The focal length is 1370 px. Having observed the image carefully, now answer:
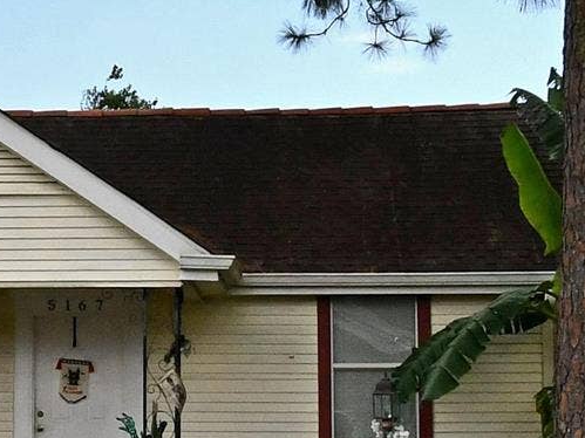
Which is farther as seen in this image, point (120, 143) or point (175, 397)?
point (120, 143)

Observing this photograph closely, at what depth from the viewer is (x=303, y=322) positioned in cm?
1397

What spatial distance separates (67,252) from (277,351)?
282cm

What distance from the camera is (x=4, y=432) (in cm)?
1375

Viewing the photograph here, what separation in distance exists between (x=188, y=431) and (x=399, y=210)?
324 cm

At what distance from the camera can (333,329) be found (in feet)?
45.9

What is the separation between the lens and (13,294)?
13884 mm

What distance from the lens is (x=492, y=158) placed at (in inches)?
610

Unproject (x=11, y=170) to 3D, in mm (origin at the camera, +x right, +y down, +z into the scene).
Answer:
(-2531, -440, 12264)

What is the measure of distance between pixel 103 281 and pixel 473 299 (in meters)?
3.97

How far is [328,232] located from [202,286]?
1885 mm

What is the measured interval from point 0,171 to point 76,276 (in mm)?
1213

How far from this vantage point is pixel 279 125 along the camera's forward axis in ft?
53.3

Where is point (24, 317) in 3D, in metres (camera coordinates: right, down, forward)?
(-2.74, 1.01, 13.87)

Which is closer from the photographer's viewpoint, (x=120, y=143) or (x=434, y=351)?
(x=434, y=351)

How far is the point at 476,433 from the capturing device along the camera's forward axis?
13.9 metres

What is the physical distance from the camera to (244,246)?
14.2 metres

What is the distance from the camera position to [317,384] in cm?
1388

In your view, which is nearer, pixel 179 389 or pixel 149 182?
pixel 179 389

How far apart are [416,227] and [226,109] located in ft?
11.0

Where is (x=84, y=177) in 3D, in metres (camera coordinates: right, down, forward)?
(-1.83, -0.37, 12.03)
